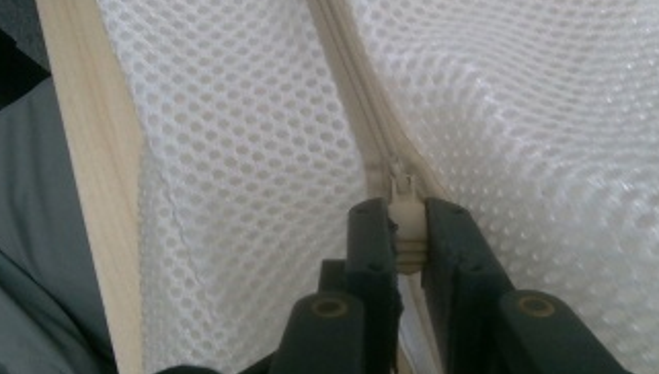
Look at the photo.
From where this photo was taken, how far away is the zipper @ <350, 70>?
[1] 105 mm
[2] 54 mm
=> [1] 105 mm
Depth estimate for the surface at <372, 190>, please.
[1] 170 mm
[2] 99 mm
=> [2] 99 mm
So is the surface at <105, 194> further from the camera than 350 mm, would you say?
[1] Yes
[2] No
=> [2] No
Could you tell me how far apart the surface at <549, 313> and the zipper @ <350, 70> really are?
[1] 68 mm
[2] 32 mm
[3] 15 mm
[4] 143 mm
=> [1] 68 mm
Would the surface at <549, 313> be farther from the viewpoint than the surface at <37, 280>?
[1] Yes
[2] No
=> [2] No
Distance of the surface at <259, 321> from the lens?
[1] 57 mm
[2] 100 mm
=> [2] 100 mm
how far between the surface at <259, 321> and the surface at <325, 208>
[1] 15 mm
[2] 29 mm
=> [2] 29 mm
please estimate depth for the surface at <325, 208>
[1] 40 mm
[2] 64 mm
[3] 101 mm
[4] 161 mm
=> [3] 101 mm
